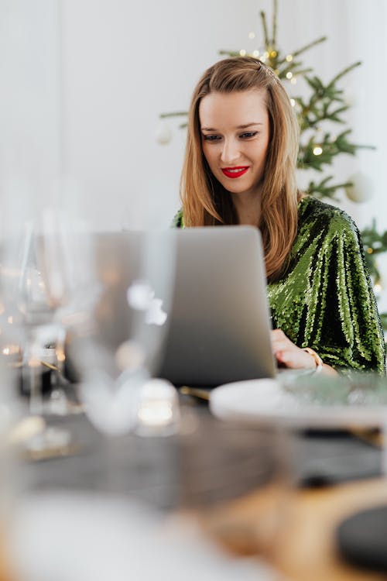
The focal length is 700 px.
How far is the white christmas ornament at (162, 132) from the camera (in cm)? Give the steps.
Opposite edges: (162, 122), (162, 145)
Real span ≈ 9.1 cm
Span in pixels = 145 − 122 = 23 px
Depth = focal length × real span ÷ span in pixels = 700 × 9.1 ÷ 23 = 277.0 cm
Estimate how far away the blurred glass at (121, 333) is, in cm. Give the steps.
Opposite edges: (121, 231), (120, 435)
Real span ≈ 26.5 cm
Span in pixels = √((121 − 120)² + (435 − 231)²) = 204 px
Depth = focal length × real span ÷ span in pixels = 700 × 26.5 ÷ 204 = 90.9 cm
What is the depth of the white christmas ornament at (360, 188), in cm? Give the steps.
Opposite edges: (359, 173), (359, 203)
Real span ≈ 11.4 cm
Span in pixels = 203 − 173 = 30 px
Depth = focal length × real span ÷ span in pixels = 700 × 11.4 ÷ 30 = 266.0 cm
